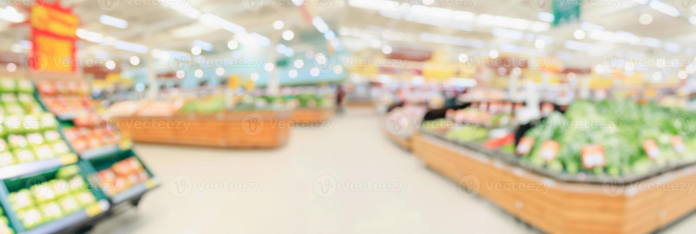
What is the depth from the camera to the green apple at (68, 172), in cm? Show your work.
Opposite edges: (55, 175), (79, 169)
Real size across the view ≈ 19.6 cm
Apparent size = √((79 − 55)² + (175 − 169)²) = 25 px
Focal length ≈ 290 px
Depth = focal length × real size / apparent size = 290 × 19.6 / 25 = 227.4 cm
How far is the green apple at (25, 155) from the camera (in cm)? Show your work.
Opposite edges: (14, 155), (35, 155)
Real size across the view ≈ 14.9 cm
Apparent size = 35 − 14 = 21 px
Depth = focal length × real size / apparent size = 290 × 14.9 / 21 = 205.8 cm
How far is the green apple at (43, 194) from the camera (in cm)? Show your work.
Opposite edges: (32, 196), (53, 189)
Real size across the view ≈ 16.0 cm
Apparent size = √((53 − 32)² + (196 − 189)²) = 22 px
Depth = focal length × real size / apparent size = 290 × 16.0 / 22 = 210.9 cm
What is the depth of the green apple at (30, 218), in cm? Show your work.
Opposite edges: (21, 220), (41, 212)
Real size across the view ≈ 14.2 cm
Apparent size = √((41 − 21)² + (220 − 212)²) = 22 px
Depth = focal length × real size / apparent size = 290 × 14.2 / 22 = 187.2 cm
